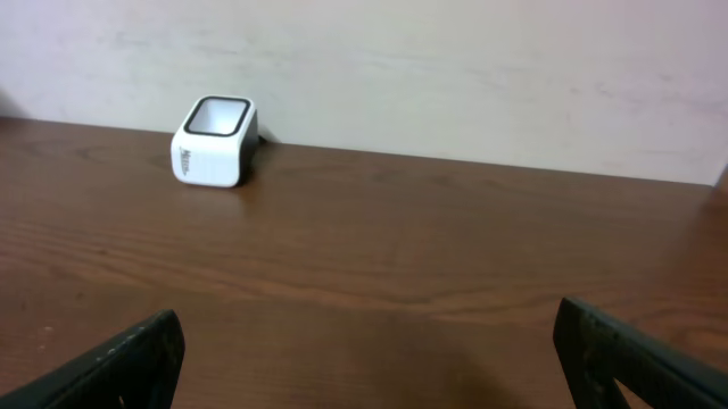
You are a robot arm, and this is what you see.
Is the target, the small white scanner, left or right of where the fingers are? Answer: Left.
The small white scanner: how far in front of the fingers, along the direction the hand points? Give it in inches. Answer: ~15.0 inches.
